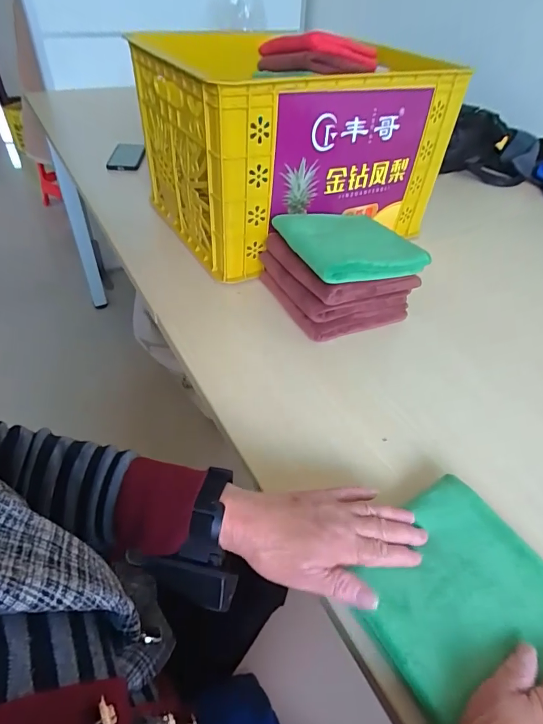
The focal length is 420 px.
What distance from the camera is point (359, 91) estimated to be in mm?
659

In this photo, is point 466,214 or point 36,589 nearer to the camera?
point 36,589

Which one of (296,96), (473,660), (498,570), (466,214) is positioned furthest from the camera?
(466,214)

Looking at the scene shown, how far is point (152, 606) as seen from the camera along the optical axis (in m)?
0.380

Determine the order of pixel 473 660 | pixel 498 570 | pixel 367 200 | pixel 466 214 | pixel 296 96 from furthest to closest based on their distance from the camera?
pixel 466 214 → pixel 367 200 → pixel 296 96 → pixel 498 570 → pixel 473 660

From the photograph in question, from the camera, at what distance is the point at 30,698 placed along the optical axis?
0.164 meters

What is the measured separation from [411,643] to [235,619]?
1.114 ft

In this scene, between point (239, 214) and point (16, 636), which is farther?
point (239, 214)

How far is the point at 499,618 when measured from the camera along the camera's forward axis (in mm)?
336

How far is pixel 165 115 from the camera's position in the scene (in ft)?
2.392

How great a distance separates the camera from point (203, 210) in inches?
27.65

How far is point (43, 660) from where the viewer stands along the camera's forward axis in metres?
0.179

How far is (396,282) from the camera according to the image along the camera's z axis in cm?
61.6

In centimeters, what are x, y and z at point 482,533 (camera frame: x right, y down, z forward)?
(19.1, 15.6, 38.4)

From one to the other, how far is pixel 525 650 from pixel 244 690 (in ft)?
1.271

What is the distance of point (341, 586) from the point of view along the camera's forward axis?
1.042 ft

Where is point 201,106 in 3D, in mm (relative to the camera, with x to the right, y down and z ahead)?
(-99, -362, 600)

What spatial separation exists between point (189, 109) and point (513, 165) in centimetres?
110.2

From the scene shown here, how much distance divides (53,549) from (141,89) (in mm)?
879

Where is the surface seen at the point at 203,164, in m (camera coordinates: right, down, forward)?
(-0.104, -0.301, 0.644)

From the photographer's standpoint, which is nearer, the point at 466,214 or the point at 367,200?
the point at 367,200

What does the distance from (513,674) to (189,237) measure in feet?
2.501

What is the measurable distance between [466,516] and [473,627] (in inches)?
3.68
